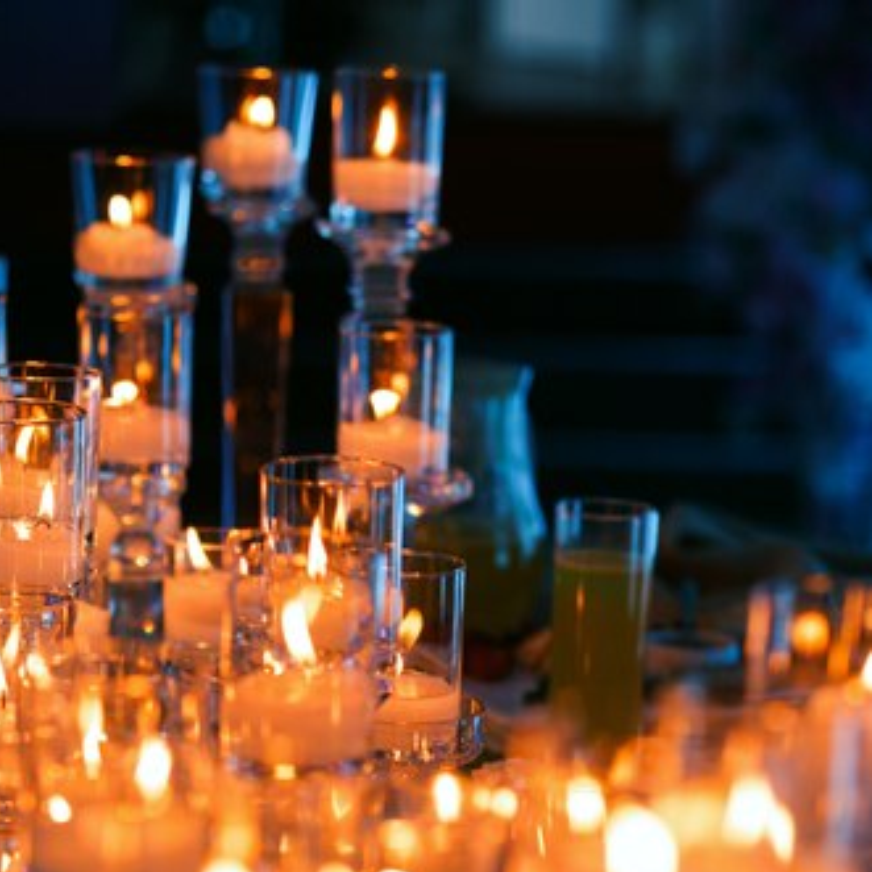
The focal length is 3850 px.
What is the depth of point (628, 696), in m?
2.293
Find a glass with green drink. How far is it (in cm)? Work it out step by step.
Location: (601, 615)
Edge pixels: (596, 746), (604, 499)
Apparent size = √((604 − 596)² + (746 − 499)²) = 247 px
True size ≈ 14.7 cm
Distance from the camera = focal length × true size / apparent size = 3850 × 14.7 / 247 = 229.1 cm
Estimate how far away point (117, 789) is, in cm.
167.3
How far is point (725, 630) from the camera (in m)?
2.520
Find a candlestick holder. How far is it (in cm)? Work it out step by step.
Location: (256, 227)
Edge pixels: (246, 517), (256, 69)
Apparent size = √((256 − 246)² + (517 − 69)²) = 448 px
True size ≈ 29.3 cm
Distance from the camera = focal length × true size / apparent size = 3850 × 29.3 / 448 = 251.8 cm
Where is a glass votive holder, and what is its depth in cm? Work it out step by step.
Location: (143, 409)
Edge pixels: (138, 293), (148, 562)
Apparent size = √((148 − 138)² + (562 − 293)²) = 269 px
True size ≈ 16.7 cm
Distance from the camera = focal length × true size / apparent size = 3850 × 16.7 / 269 = 239.0 cm
